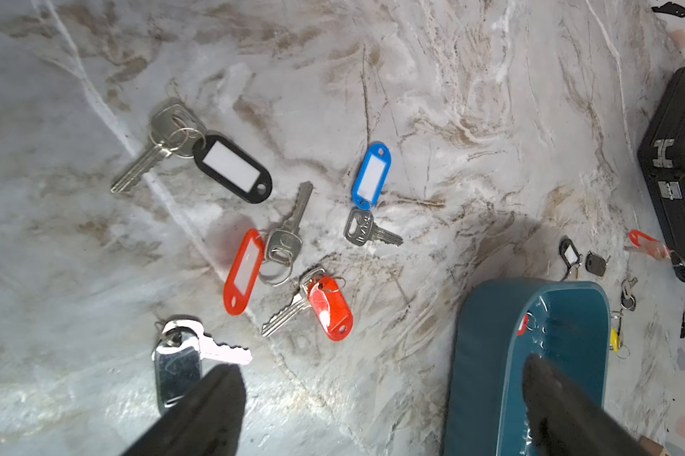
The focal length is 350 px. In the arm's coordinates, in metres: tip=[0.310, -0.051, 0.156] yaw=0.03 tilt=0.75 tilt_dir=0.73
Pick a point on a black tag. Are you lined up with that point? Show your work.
Black tag: at (222, 160)
Where the gripper would land, going straight down: (255, 274)
Gap right in the picture ≈ -0.015 m
Gap up in the picture ≈ 0.061 m
Picture right, in the arm's axes = (cos(yaw), sin(yaw)) = (cos(0.03), sin(0.03)) = (1.000, 0.030)
Picture up, in the arm's axes = (-sin(yaw), cos(yaw)) = (-0.030, 1.000)
Move = gap right · picture right + gap up · picture up = -0.015 · (1.000, 0.030) + 0.061 · (-0.030, 1.000) = (-0.017, 0.061) m
Target = tip + move = (0.310, -0.051) + (-0.017, 0.061) = (0.293, 0.010) m
Distance to move = √((-0.017)² + 0.061²) = 0.063 m
Lined up (within 0.02 m)? 0.063 ≥ 0.02, so no
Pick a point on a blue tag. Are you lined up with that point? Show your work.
Blue tag: at (374, 168)
Where the gripper would land, going straight down: (255, 274)
Gap right in the picture ≈ 0.088 m
Gap up in the picture ≈ 0.057 m
Picture right, in the arm's axes = (cos(yaw), sin(yaw)) = (cos(0.03), sin(0.03)) = (1.000, 0.030)
Picture up, in the arm's axes = (-sin(yaw), cos(yaw)) = (-0.030, 1.000)
Move = gap right · picture right + gap up · picture up = 0.088 · (1.000, 0.030) + 0.057 · (-0.030, 1.000) = (0.086, 0.060) m
Target = tip + move = (0.310, -0.051) + (0.086, 0.060) = (0.396, 0.009) m
Distance to move = √(0.086² + 0.060²) = 0.105 m
Lined up (within 0.02 m)? 0.105 ≥ 0.02, so no
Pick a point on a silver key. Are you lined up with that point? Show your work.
Silver key: at (364, 230)
Where the gripper would land, going straight down: (255, 274)
Gap right in the picture ≈ 0.080 m
Gap up in the picture ≈ 0.015 m
Picture right, in the arm's axes = (cos(yaw), sin(yaw)) = (cos(0.03), sin(0.03)) = (1.000, 0.030)
Picture up, in the arm's axes = (-sin(yaw), cos(yaw)) = (-0.030, 1.000)
Move = gap right · picture right + gap up · picture up = 0.080 · (1.000, 0.030) + 0.015 · (-0.030, 1.000) = (0.080, 0.017) m
Target = tip + move = (0.310, -0.051) + (0.080, 0.017) = (0.390, -0.034) m
Distance to move = √(0.080² + 0.017²) = 0.082 m
Lined up (within 0.02 m)? 0.082 ≥ 0.02, so no
